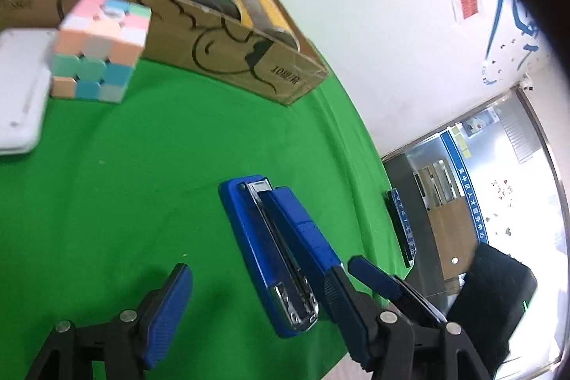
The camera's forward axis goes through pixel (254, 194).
Q: Relative to the camera, what is the 3D location of the stapler? Give three values in centimeters along the axes x right, y down, z forward.
A: (1.4, 3.4, 16.9)
